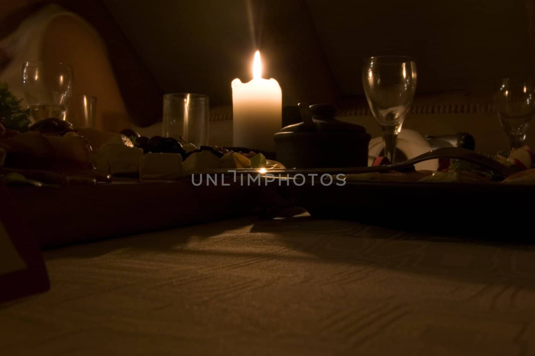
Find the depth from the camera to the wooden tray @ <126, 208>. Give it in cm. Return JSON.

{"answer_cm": 60.5}

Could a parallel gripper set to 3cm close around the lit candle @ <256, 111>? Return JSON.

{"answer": false}

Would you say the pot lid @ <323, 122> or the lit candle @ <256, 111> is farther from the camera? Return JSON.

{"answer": "lit candle"}

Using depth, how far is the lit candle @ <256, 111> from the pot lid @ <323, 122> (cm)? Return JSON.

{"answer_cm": 23.3}

